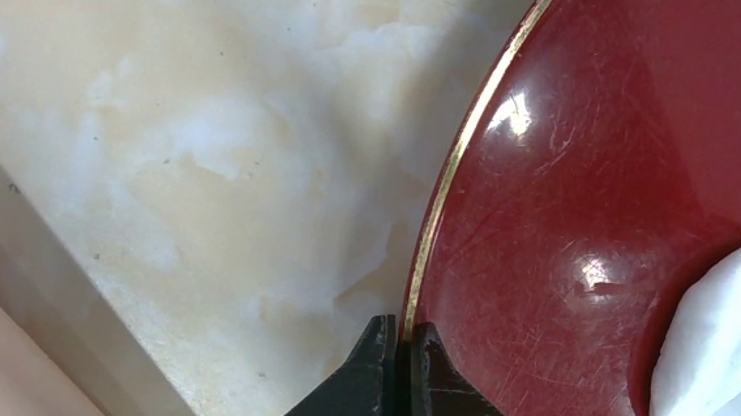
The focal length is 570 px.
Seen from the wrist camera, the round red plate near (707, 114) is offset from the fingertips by 3 inches to the right.
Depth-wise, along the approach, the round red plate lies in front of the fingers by 2 inches.
